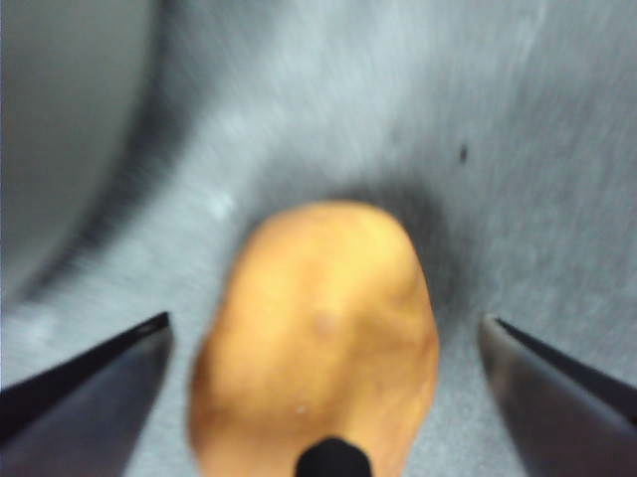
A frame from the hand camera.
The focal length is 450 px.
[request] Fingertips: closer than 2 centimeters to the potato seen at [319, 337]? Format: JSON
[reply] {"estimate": false}
